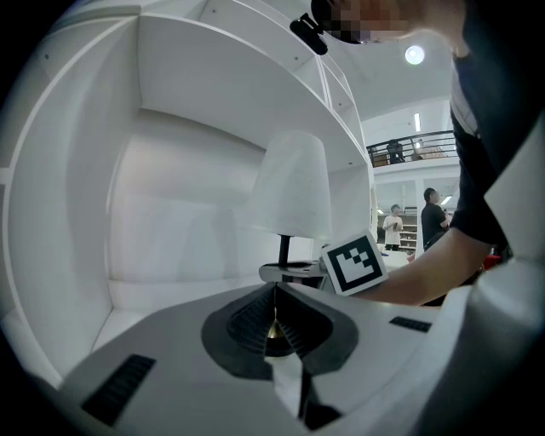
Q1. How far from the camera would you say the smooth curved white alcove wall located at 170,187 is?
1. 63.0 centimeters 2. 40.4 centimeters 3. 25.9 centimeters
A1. 3. 25.9 centimeters

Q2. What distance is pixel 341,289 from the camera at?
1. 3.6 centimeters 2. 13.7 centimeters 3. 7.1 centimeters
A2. 2. 13.7 centimeters

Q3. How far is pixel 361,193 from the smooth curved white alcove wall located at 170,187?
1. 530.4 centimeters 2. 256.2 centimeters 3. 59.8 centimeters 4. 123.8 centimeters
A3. 3. 59.8 centimeters

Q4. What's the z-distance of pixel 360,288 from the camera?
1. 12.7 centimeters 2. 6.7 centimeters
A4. 1. 12.7 centimeters

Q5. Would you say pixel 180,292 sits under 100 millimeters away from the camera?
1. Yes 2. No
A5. 2. No

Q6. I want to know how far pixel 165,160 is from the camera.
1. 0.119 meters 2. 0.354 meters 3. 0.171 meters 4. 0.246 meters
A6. 4. 0.246 meters

